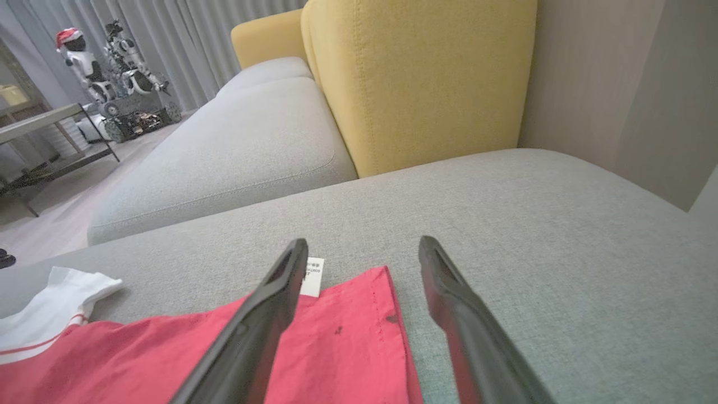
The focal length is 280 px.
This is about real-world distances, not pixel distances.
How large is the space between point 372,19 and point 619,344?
43.0 cm

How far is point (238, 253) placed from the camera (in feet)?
0.921

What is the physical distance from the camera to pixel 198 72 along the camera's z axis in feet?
10.055

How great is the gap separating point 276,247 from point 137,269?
161 millimetres

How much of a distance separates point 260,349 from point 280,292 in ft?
0.058

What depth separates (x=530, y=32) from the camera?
404 mm

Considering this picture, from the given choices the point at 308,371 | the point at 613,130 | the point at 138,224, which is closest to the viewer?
the point at 308,371

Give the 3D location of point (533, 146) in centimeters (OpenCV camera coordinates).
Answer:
(32.0, -14.5, 50.3)

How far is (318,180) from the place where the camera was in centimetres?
54.0

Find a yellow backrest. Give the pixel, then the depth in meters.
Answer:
[415, 85], 0.417 meters

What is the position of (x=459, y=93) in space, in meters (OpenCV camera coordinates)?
(0.158, -0.207, 0.433)

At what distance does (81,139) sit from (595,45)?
3851mm

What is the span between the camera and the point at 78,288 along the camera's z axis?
0.922ft

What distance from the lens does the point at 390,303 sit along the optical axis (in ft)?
0.619

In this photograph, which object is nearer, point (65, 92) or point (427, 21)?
point (427, 21)

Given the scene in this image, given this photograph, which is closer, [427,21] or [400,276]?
[400,276]

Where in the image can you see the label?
(311,276)

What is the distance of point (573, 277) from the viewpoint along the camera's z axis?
0.658 ft

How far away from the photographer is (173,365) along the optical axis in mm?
184
